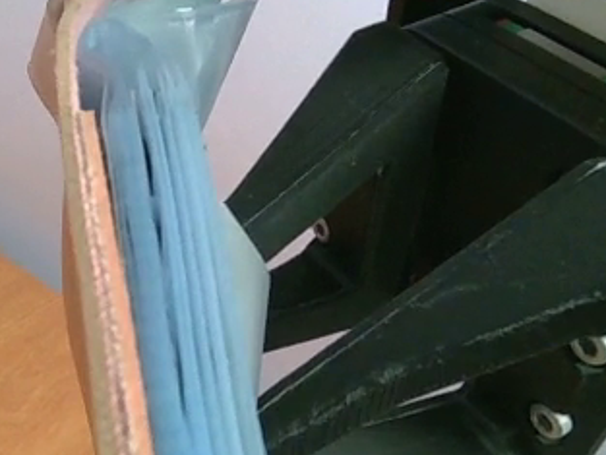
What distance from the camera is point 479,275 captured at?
0.114 meters

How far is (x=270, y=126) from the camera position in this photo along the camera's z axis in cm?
75.8

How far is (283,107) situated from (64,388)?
0.338 m

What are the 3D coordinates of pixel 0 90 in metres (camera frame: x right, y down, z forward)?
(-0.327, -0.151, 0.797)

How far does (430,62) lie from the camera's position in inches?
5.64

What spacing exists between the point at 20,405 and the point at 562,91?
0.566m

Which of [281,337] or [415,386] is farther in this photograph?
[281,337]

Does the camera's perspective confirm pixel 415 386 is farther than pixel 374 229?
No

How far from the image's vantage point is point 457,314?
0.366 ft

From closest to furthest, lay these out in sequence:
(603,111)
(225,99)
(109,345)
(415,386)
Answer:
(109,345), (415,386), (603,111), (225,99)

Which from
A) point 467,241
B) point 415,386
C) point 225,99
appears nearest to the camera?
point 415,386

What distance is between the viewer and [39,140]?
0.801 metres

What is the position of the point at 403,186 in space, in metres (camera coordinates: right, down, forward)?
(0.019, -0.008, 0.151)

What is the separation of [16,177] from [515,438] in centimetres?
76.1

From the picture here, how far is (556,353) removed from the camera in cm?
13.6

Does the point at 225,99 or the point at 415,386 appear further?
the point at 225,99

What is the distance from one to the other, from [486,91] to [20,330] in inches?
25.11

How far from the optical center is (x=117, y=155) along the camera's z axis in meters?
0.082

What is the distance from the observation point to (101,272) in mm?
75

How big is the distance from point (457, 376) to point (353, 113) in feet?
0.166

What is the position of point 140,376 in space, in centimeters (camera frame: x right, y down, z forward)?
(-1.6, 1.4, 7.2)

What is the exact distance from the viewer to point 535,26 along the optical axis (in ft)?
0.505

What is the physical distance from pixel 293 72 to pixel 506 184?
61.8cm
